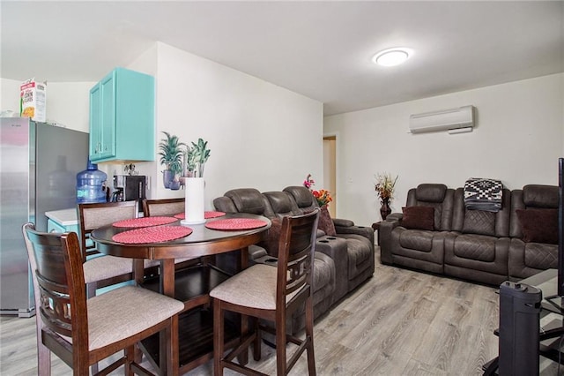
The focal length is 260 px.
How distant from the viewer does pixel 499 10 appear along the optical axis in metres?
2.00

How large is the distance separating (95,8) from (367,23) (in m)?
2.15

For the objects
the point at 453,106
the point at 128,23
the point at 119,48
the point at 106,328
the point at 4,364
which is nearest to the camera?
the point at 106,328

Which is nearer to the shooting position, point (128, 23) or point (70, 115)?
point (128, 23)

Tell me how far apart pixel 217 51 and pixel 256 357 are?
279 cm

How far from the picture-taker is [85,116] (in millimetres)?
3402

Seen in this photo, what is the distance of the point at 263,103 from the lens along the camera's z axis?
139 inches

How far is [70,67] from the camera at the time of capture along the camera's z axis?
2951 mm

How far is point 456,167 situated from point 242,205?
11.1 feet

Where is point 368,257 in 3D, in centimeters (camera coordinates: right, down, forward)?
(103, 82, 306)

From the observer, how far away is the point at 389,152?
15.3 feet

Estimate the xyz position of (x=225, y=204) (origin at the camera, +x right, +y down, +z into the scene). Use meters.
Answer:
(-0.58, 0.17, 2.63)

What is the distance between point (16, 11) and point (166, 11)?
1129 mm

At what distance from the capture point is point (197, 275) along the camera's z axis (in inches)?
79.8

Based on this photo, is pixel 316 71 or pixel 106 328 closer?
pixel 106 328

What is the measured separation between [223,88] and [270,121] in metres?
0.85

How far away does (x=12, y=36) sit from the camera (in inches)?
90.7

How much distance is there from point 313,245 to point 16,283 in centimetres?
290

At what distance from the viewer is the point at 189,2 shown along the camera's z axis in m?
1.89

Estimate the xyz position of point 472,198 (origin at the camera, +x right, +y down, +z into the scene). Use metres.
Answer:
(2.62, 0.14, 3.53)

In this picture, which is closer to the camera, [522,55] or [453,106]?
[522,55]

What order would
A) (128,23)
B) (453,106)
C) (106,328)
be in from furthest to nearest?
1. (453,106)
2. (128,23)
3. (106,328)

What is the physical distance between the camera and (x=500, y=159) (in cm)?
365
